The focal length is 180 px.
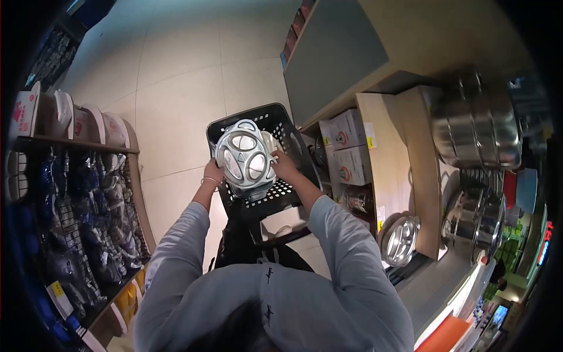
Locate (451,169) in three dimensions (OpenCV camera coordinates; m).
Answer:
(0.652, -0.036, 0.470)

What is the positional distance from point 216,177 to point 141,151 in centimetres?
113.4

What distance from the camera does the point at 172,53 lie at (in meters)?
1.119

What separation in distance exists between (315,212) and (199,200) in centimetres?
28.6

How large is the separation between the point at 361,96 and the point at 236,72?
3.560 ft

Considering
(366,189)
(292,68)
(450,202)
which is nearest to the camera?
(450,202)

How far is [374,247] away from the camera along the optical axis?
1.019ft

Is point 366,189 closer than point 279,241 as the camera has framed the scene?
No

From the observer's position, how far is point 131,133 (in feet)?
3.374

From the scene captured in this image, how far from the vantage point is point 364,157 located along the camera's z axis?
707 mm

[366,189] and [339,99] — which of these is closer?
[339,99]

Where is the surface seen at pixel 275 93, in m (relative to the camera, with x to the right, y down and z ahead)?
(-0.056, -0.649, 1.263)

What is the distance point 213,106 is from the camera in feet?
4.049

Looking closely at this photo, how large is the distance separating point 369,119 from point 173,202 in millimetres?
1363

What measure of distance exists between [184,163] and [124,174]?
499 mm

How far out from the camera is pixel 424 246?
599mm

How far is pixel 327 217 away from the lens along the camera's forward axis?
37.1cm

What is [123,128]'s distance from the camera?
92.7 centimetres

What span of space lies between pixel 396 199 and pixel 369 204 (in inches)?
6.33

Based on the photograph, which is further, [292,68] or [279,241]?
[292,68]

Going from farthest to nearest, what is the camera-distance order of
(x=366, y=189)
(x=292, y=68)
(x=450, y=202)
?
(x=292, y=68) > (x=366, y=189) > (x=450, y=202)

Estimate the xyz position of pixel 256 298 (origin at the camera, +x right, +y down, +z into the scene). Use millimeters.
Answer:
(-40, 184, 235)

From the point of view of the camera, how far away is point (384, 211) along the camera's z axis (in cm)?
59.0
